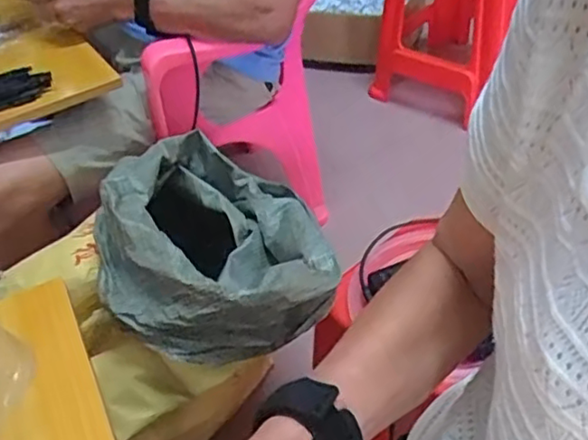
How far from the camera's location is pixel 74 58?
0.924 meters

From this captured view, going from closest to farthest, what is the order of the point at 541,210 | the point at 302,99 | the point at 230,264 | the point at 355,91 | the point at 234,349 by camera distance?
the point at 541,210
the point at 234,349
the point at 230,264
the point at 302,99
the point at 355,91

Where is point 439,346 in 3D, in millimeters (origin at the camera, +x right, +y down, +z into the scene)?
(84, 74, 362)

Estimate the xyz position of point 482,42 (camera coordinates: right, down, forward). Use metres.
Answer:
(0.427, -0.404, 1.394)

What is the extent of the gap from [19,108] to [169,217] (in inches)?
8.77

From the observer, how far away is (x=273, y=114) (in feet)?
3.755

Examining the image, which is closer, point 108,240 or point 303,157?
point 108,240

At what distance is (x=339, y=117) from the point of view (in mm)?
1659

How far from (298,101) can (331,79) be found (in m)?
0.428

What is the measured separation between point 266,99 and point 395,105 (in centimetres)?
72.5

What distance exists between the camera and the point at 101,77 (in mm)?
1045

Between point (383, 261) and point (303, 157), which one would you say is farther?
point (303, 157)

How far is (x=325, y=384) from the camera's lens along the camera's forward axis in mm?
309

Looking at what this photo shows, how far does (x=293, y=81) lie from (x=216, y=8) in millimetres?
365

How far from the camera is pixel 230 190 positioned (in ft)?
2.969

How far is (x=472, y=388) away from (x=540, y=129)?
0.713ft

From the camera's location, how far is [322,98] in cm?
162.7

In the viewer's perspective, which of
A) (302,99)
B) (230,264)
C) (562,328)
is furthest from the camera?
(302,99)

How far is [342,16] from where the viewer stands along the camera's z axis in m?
1.784

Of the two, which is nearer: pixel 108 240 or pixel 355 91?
pixel 108 240

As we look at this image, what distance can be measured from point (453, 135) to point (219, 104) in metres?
0.975

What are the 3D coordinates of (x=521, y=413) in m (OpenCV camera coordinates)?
(0.096, 0.081, 0.261)

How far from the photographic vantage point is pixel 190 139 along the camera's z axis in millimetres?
857
